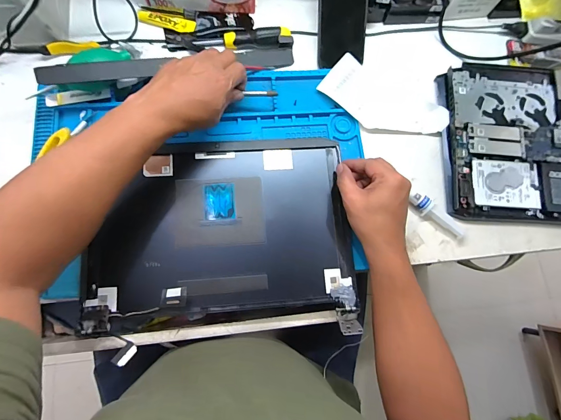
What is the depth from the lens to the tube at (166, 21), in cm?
50.1
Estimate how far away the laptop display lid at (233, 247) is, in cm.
43.3
